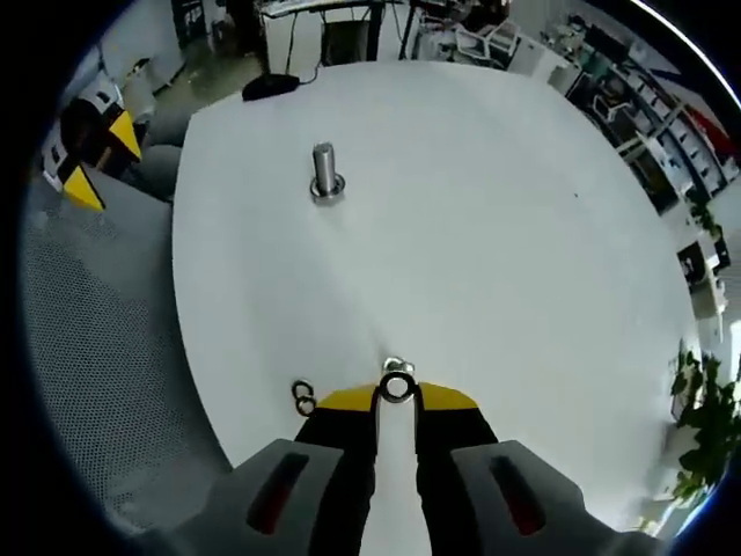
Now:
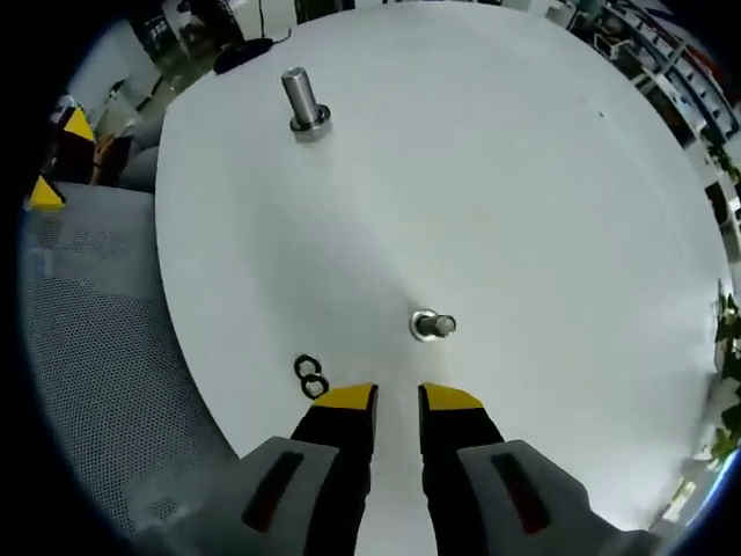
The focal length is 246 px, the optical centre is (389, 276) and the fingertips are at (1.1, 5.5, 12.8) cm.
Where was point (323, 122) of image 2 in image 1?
[338, 192]
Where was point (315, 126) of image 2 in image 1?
[331, 195]
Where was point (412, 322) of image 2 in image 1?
[384, 366]
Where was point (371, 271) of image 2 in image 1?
[358, 323]
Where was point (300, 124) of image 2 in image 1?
[319, 191]
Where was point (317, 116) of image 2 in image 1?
[334, 186]
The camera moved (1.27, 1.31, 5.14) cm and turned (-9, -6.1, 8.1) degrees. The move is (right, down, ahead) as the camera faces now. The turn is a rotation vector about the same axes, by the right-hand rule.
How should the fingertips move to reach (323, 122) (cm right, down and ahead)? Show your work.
Match in image 1: (338, 192)
Lens distortion: too large to triangulate
Estimated depth ≈ 16.3 cm
Right of the camera ≈ -5.3 cm
Down from the camera ≈ -12.3 cm
From the fingertips = (right, down, depth) - fingertips = (-5.3, -12.3, 16.3) - (1.1, 5.5, 12.8) = (-6.4, -17.8, 3.5) cm
Is that point where the fingertips would close? no
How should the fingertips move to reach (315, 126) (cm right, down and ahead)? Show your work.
Match in image 1: (331, 195)
Lens distortion: too large to triangulate
Estimated depth ≈ 16.3 cm
Right of the camera ≈ -5.9 cm
Down from the camera ≈ -11.9 cm
From the fingertips = (right, down, depth) - fingertips = (-5.9, -11.9, 16.3) - (1.1, 5.5, 12.8) = (-7.0, -17.4, 3.5) cm
Is that point where the fingertips would close? no
